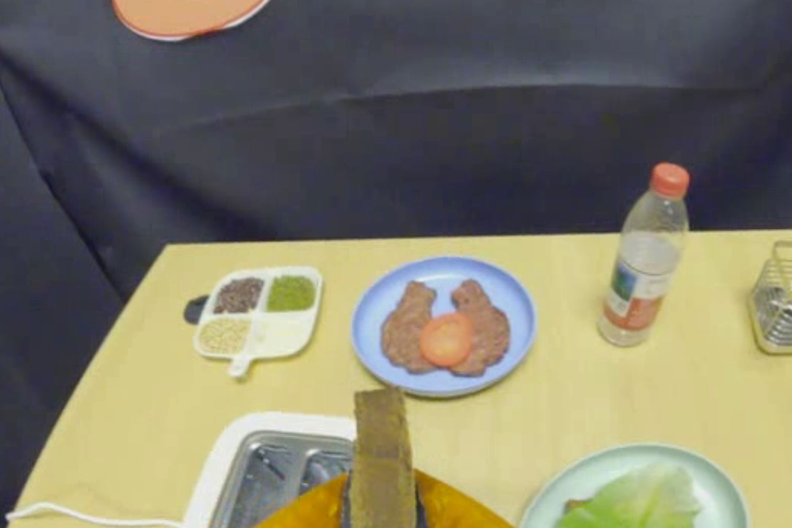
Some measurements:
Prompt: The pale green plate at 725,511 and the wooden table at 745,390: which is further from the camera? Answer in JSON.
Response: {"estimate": "wooden table"}

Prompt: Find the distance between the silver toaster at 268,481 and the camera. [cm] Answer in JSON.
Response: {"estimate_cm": 29.9}

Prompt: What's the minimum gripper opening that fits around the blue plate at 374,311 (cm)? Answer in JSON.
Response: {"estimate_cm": 21.0}

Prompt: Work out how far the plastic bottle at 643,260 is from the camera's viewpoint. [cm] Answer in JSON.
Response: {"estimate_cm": 41.6}

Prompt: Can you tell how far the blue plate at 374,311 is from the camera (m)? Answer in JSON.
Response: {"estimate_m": 0.580}

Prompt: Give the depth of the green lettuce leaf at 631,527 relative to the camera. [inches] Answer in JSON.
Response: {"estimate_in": 12.0}

